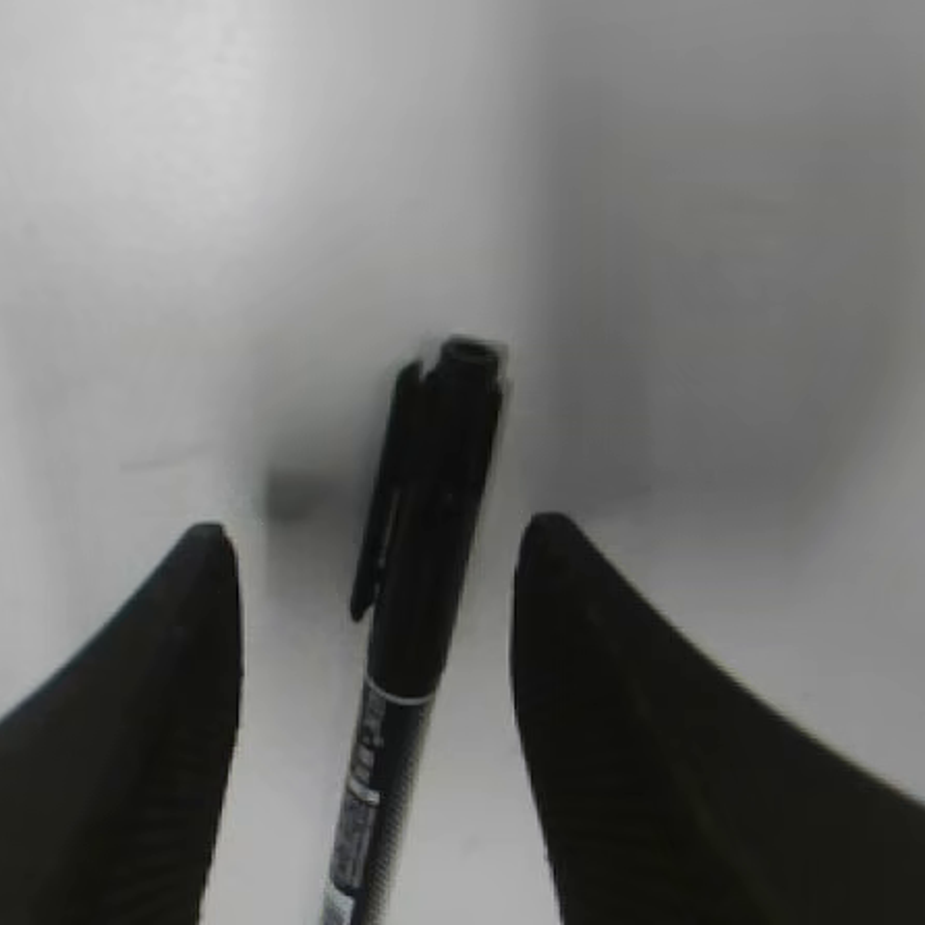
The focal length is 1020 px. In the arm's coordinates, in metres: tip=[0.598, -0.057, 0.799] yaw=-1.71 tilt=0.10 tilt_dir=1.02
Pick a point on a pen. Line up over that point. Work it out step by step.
Pen: pixel (424, 594)
Spot straight below the gripper: (385, 559)
Error right in the picture ≈ 0.005 m
Error up in the picture ≈ -0.004 m
Picture right, in the arm's axes = (cos(yaw), sin(yaw)) = (cos(-1.71), sin(-1.71)) = (-0.139, -0.990)
Picture up, in the arm's axes = (-sin(yaw), cos(yaw)) = (0.990, -0.139)
Move = error right * picture right + error up * picture up = 0.005 * (-0.139, -0.990) + (-0.004) * (0.990, -0.139) = (-0.005, -0.004) m
Goal = tip + move = (0.598, -0.057) + (-0.005, -0.004) = (0.593, -0.061) m
Length of the move = sqrt((-0.005)^2 + (-0.004)^2) = 0.006 m
Lined up to begin with (within 0.02 m)? 0.006 < 0.02, so yes
